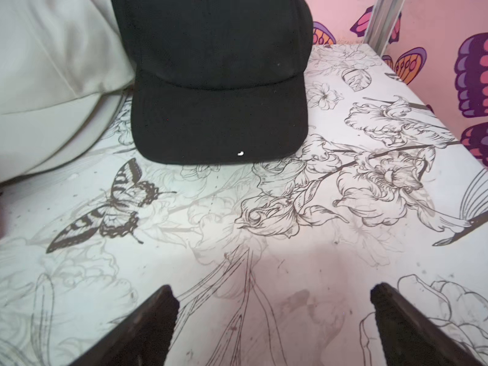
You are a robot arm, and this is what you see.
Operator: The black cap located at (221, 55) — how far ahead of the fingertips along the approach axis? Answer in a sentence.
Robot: The forward offset of the black cap located at (221, 55) from the gripper's fingertips along the approach axis is 139 millimetres.
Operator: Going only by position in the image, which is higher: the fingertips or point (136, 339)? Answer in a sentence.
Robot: The fingertips are higher in the image.
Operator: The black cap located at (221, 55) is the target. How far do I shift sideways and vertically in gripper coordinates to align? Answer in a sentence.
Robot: To line the gripper up with the black cap located at (221, 55) in its own frame, it should move 47 millimetres left and 98 millimetres up.
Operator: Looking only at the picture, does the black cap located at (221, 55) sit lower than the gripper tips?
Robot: No.
